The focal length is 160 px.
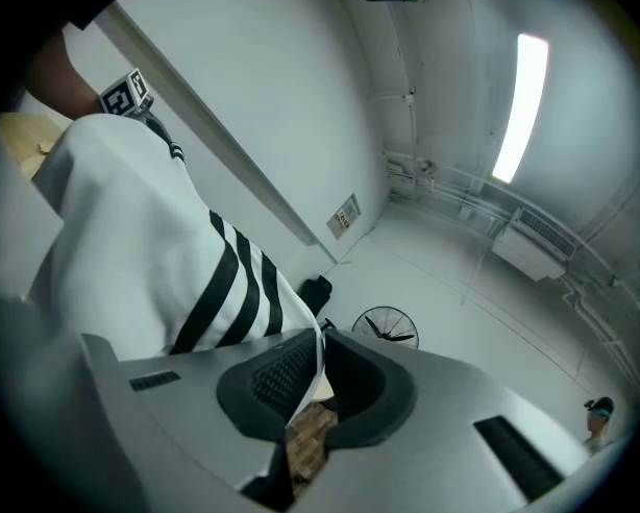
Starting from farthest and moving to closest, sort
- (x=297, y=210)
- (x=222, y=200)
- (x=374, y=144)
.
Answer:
(x=374, y=144), (x=297, y=210), (x=222, y=200)

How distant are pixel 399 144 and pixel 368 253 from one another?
5.638 ft

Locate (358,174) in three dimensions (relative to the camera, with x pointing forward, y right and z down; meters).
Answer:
(1.861, 0.488, -1.055)

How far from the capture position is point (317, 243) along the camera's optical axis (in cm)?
218.5

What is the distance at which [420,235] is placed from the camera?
231.0 cm

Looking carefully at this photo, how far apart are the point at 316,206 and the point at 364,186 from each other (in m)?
0.872

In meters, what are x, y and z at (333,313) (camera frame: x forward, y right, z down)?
(2.371, 0.199, 0.881)

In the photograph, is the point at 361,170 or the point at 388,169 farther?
the point at 388,169

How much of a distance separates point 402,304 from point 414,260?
712 millimetres

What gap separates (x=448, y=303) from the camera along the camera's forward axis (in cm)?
177.0

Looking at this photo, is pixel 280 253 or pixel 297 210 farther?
pixel 280 253

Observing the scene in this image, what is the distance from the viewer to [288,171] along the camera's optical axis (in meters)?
1.279

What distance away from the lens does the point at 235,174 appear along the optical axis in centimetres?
115.6

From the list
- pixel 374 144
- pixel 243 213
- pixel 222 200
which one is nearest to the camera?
pixel 222 200

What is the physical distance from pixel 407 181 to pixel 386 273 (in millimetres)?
1518

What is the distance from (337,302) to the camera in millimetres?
2417

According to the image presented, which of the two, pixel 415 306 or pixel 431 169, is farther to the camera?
pixel 415 306

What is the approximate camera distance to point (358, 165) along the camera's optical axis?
5.825 feet

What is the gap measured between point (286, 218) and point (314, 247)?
2.052 ft

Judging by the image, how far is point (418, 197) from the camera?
239.8 centimetres

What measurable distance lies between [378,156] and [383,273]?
1.737m

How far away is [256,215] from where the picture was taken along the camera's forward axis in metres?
1.476

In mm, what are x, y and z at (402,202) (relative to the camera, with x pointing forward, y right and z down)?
(2628, 1533, -990)
